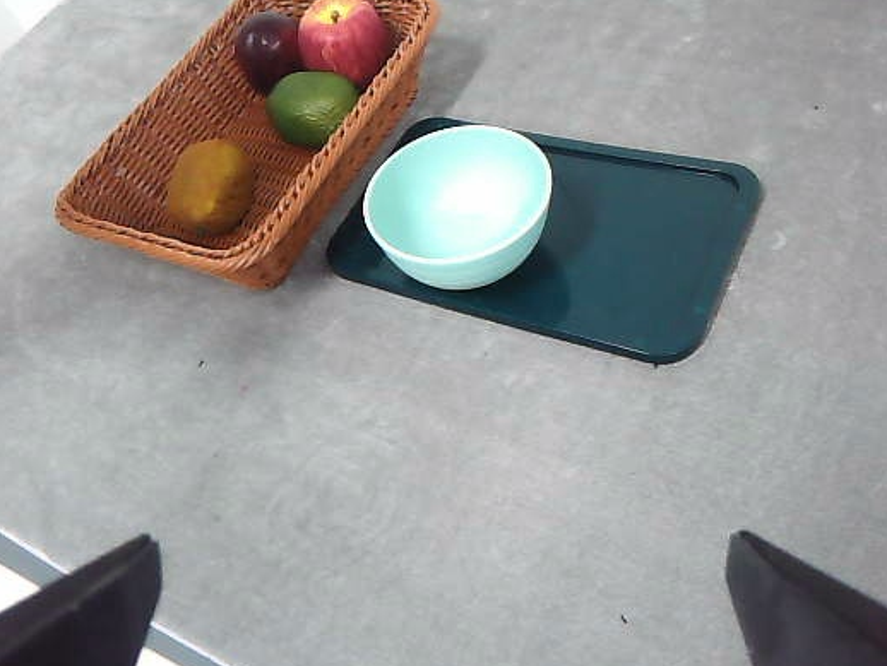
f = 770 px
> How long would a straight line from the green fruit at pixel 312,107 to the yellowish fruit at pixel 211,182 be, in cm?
approx. 9.5 centimeters
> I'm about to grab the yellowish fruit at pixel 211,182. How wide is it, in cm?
approx. 6.0 centimeters
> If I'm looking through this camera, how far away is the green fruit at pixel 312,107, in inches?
approx. 22.4 inches
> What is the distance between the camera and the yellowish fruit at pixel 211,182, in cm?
approx. 54.2 centimeters
